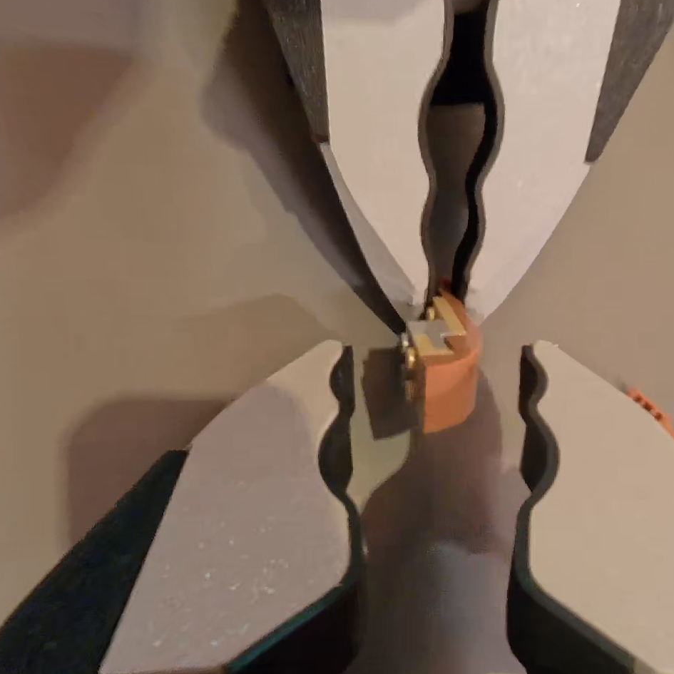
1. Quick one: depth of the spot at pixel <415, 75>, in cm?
approx. 13.2 cm
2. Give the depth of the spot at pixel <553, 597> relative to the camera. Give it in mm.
approx. 64 mm
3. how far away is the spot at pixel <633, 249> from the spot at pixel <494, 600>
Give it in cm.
approx. 13.1 cm
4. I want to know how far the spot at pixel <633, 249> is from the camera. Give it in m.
approx. 0.195 m
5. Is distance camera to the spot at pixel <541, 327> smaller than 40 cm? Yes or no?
yes
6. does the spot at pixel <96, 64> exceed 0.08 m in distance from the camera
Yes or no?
yes
